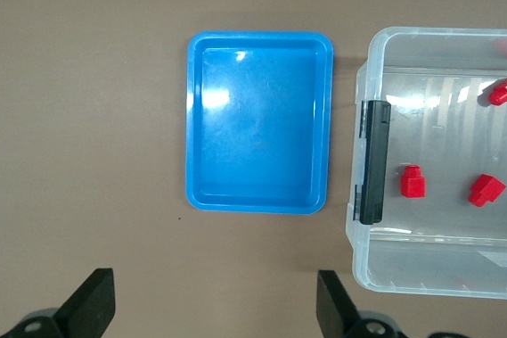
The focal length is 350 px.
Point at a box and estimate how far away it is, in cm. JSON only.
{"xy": [427, 115], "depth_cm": 64.4}
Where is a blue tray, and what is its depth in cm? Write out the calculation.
Position in the image: (258, 86)
Opposite edges: (256, 211), (260, 32)
Span in the image = √((260 - 256)² + (211 - 32)²) = 179 px
True span ≈ 32.9 cm
Depth = focal length × true span / span in the image = 350 × 32.9 / 179 = 64.3 cm
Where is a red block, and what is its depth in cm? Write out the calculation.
Position in the image: (413, 183)
Opposite edges: (413, 165), (413, 197)
Span in the image = 197 - 165 = 32 px
True span ≈ 5.8 cm
Depth = focal length × true span / span in the image = 350 × 5.8 / 32 = 63.4 cm
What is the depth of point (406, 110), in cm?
64.5
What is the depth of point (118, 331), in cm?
73.1
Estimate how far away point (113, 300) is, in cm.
15.6
